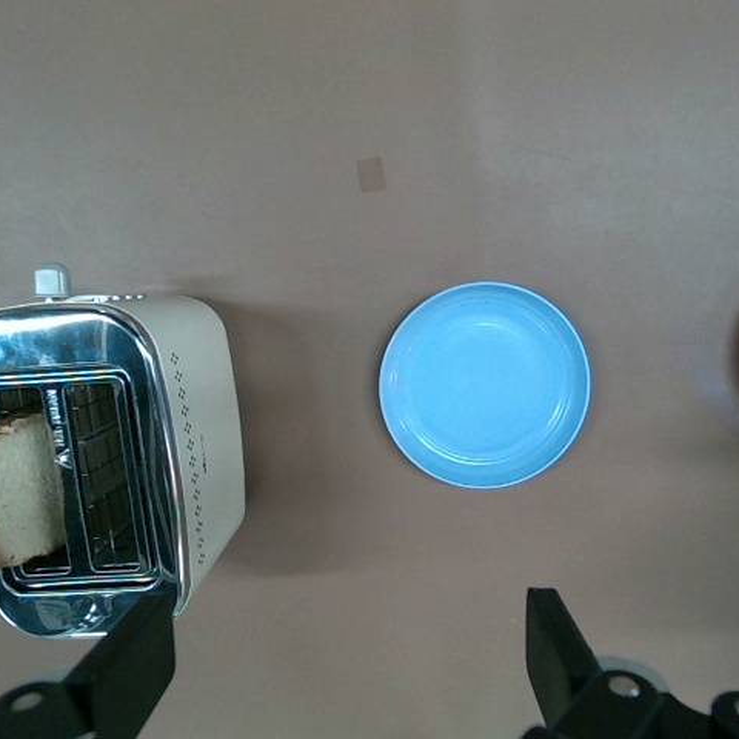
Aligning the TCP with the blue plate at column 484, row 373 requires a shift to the right.
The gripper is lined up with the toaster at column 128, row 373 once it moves 170 millimetres left and 42 millimetres up.
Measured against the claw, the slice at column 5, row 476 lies left.
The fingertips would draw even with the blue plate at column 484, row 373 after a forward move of 416 millimetres.
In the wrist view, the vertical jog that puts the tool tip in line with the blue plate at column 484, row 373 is 28 millimetres up.
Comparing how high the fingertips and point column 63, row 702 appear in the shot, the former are higher.
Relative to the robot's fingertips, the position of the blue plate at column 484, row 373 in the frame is higher.
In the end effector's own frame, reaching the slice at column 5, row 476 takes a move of 249 millimetres left, 25 millimetres down and 230 millimetres forward.
